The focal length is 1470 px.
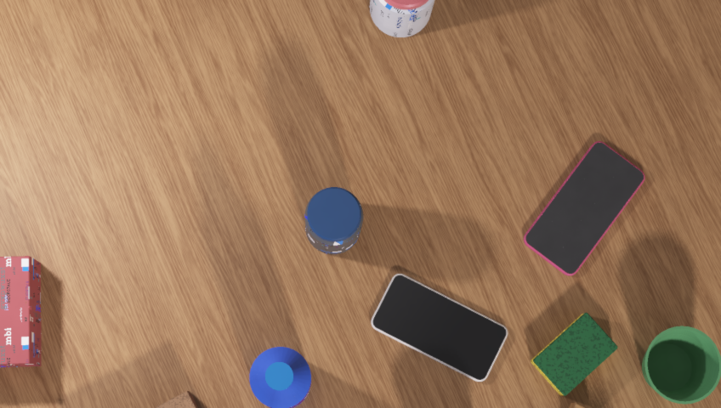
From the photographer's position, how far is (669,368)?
173.6 cm

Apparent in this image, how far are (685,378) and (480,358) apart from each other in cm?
24.4

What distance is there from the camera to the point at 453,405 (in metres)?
1.73

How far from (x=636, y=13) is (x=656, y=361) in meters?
0.43

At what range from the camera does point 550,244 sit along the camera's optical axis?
1.75 meters

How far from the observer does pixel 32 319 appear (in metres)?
1.67

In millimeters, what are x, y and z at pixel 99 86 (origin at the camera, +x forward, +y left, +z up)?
(1770, 315, 142)

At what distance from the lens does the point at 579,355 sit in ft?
5.62

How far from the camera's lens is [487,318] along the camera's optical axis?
5.690 feet

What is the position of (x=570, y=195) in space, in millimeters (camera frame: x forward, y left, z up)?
(1760, -252, 11)

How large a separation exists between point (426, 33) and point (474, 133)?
13.6cm

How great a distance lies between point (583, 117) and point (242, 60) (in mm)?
419

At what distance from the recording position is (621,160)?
1768mm

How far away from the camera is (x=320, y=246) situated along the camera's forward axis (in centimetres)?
170.0
